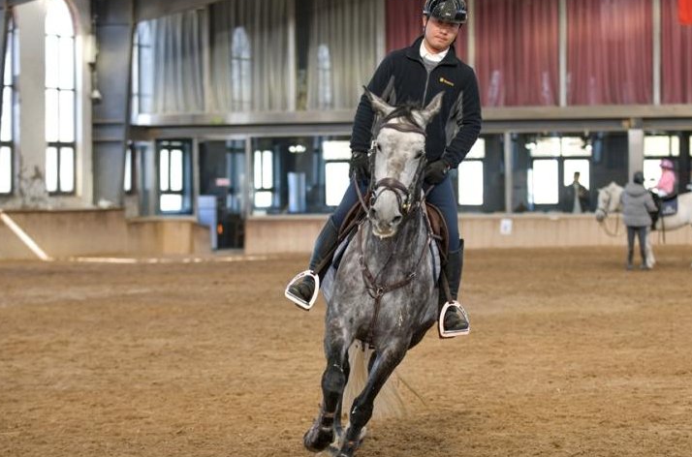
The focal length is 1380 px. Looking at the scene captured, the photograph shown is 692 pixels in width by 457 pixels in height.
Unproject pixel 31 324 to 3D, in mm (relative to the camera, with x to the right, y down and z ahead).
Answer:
(-3998, 1227, 17604)

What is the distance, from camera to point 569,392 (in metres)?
11.5

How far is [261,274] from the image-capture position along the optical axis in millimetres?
27954

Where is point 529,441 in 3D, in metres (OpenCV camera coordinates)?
(1.22, 1.41, 9.14)

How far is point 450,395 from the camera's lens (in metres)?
11.4

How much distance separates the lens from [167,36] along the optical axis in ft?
134

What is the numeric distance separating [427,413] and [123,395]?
8.79 ft

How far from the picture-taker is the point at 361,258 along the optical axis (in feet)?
26.2

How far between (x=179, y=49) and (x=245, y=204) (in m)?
4.94

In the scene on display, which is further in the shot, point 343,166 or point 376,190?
point 343,166

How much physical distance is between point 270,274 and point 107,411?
17.4 m

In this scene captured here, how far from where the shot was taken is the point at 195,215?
41158mm

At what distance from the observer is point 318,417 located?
8.16 metres

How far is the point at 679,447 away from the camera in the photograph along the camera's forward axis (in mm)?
8797

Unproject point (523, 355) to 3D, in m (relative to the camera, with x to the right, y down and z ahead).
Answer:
(1.83, 1.31, 14.17)

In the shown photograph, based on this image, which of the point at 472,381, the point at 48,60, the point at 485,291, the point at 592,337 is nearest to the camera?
the point at 472,381

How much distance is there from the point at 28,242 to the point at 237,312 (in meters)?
16.5

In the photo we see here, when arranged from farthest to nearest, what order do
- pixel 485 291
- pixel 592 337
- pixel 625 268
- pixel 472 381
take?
pixel 625 268 > pixel 485 291 > pixel 592 337 > pixel 472 381

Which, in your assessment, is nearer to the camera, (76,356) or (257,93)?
(76,356)

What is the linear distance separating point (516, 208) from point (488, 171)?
51.6 inches

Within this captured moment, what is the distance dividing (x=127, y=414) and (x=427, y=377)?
3304 millimetres

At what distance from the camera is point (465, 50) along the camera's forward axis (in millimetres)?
40047

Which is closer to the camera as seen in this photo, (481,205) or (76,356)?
(76,356)
